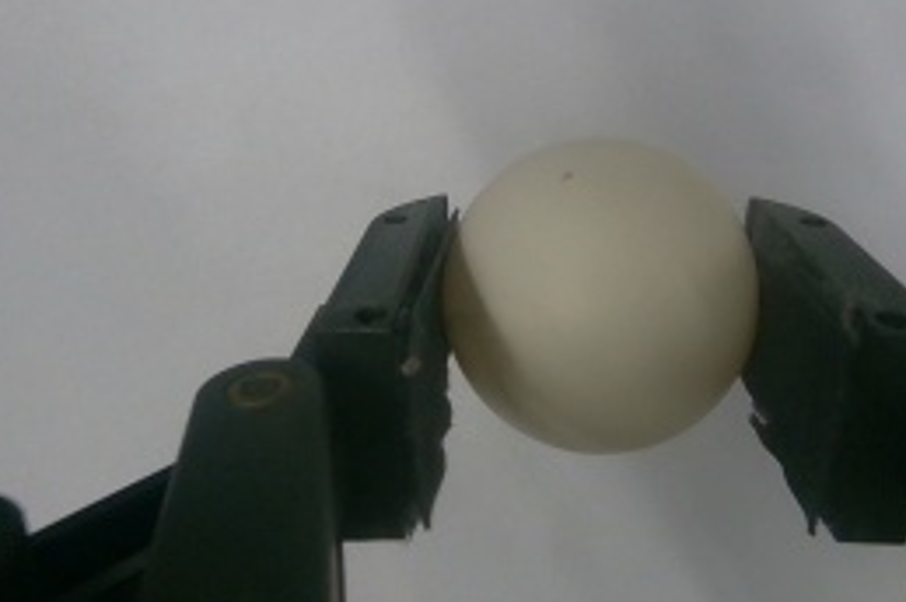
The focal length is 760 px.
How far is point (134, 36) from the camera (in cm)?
20.8
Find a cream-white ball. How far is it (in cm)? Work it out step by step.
Position in the image: (603, 292)
Edges: (601, 141), (601, 453)
Apparent span = 453 - 141 = 312 px
True span: about 3.2 cm
Depth = focal length * true span / apparent span = 760 * 3.2 / 312 = 7.8 cm
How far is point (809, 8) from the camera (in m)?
0.21
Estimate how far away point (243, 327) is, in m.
0.20
